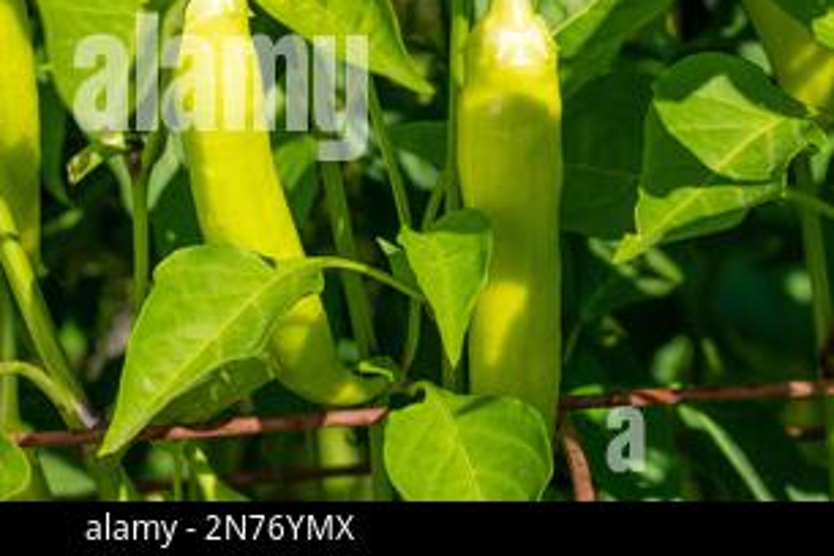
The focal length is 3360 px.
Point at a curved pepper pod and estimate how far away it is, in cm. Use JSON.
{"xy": [513, 192], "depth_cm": 94.8}
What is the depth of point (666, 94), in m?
0.95
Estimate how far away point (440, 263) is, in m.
0.94
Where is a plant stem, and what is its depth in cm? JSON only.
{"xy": [355, 301], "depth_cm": 102.6}
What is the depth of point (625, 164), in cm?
105.1
